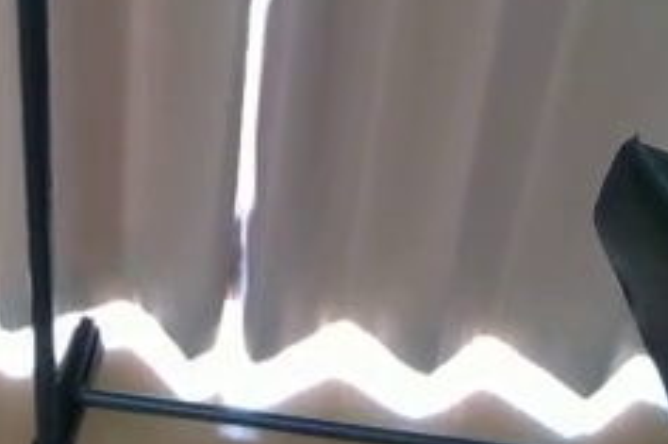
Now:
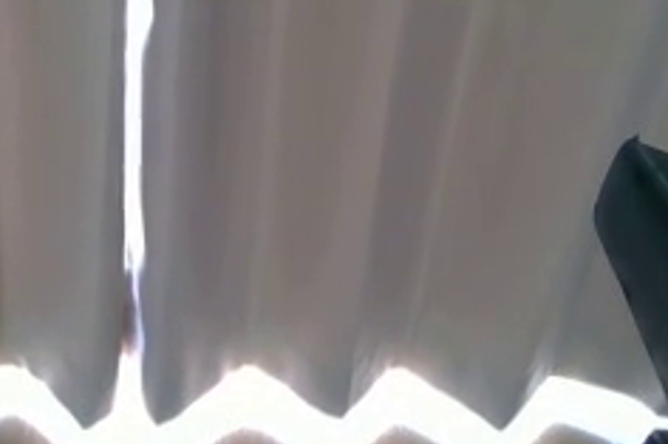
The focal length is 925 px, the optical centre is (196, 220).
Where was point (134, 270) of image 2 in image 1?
[243, 223]
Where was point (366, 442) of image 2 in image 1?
[451, 401]
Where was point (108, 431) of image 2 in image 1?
[210, 364]
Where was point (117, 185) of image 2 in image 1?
[239, 131]
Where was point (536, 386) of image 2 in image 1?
[621, 362]
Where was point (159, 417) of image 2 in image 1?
[257, 357]
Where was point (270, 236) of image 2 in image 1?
[372, 191]
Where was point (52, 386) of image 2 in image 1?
[161, 321]
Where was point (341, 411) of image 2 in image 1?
[428, 369]
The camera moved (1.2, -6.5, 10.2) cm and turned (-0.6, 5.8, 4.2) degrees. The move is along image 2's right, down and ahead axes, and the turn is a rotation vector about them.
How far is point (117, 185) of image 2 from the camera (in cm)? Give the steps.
Match in image 1: (239, 131)
Lens distortion: small
Corrected for the turn = (239, 131) rotated by (0.6, -5.8, -4.2) degrees = (138, 122)
Shift in y = 122 − 185 = -63 px
Pixels from centre = 122 − 220 = -98 px
Depth = (focal length × move down − pixels from centre × move ahead) / shift = (925 × (-6.5) − (-98) × 10.2) / (-63) = (-6012.5 − (-999.6)) / (-63) = -5012.9 / (-63) = 79.6 cm
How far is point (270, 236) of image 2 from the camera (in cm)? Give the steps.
Match in image 1: (372, 191)
Lens distortion: small
Corrected for the turn = (372, 191) rotated by (0.6, -5.8, -4.2) degrees = (274, 173)
Shift in y = 173 − 236 = -63 px
Pixels from centre = 173 − 220 = -47 px
Depth = (focal length × move down − pixels from centre × move ahead) / shift = (925 × (-6.5) − (-47) × 10.2) / (-63) = (-6012.5 − (-479.4)) / (-63) = -5533.1 / (-63) = 87.8 cm
